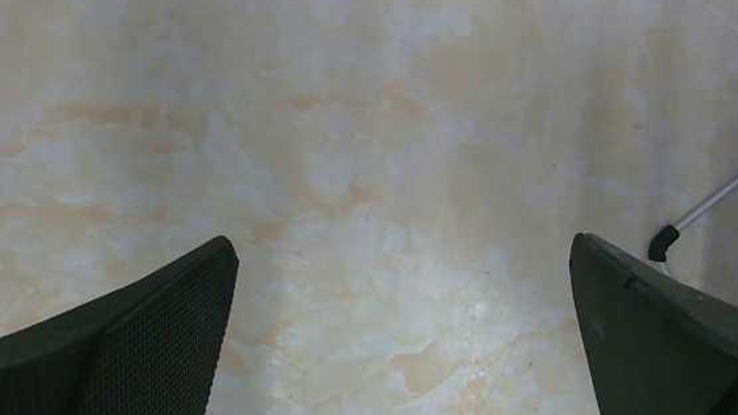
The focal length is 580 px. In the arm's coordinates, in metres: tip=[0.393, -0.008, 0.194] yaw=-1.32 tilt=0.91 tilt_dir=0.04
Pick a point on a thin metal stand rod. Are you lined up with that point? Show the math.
Thin metal stand rod: at (709, 204)
Where the gripper would land if lowered straight down: (321, 214)
Gap right in the image ~ 0.259 m
Gap up in the image ~ 0.004 m
Image right, in the arm's axes = (cos(yaw), sin(yaw)) = (cos(-1.32), sin(-1.32)) = (0.248, -0.969)
Image up, in the arm's axes = (-sin(yaw), cos(yaw)) = (0.969, 0.248)
Move = gap right * image right + gap up * image up = 0.259 * (0.248, -0.969) + 0.004 * (0.969, 0.248) = (0.068, -0.250) m
Target = tip + move = (0.393, -0.008) + (0.068, -0.250) = (0.461, -0.258) m
Distance to move = sqrt(0.068**2 + (-0.250)**2) = 0.259 m
Lined up (within 0.02 m)? 0.259 >= 0.02, so no
